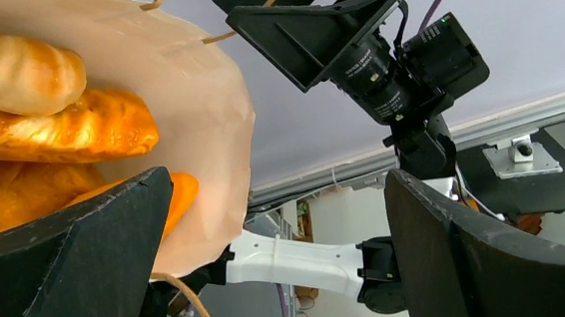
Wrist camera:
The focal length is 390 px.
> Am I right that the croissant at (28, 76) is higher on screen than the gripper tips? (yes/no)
yes
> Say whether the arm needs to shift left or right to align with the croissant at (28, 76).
left
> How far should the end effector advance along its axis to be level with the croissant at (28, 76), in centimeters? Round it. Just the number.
9
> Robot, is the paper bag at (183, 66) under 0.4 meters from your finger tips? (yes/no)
yes
